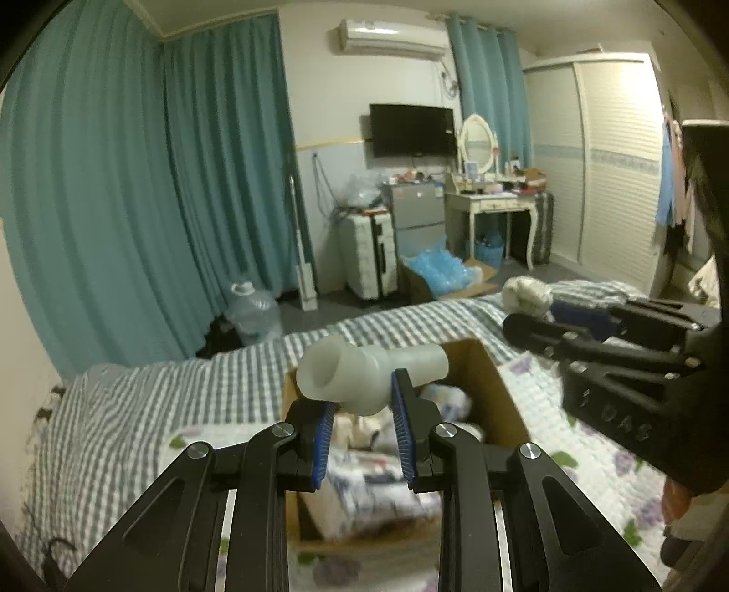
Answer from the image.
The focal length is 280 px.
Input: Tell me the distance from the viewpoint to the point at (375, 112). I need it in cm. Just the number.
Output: 168.0
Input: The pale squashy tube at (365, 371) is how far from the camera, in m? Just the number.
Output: 0.103
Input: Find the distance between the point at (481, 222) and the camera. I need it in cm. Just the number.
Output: 215.6
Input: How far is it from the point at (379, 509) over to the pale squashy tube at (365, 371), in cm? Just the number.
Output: 14.1
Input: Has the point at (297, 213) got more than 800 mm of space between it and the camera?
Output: yes
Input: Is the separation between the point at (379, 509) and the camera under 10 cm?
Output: no
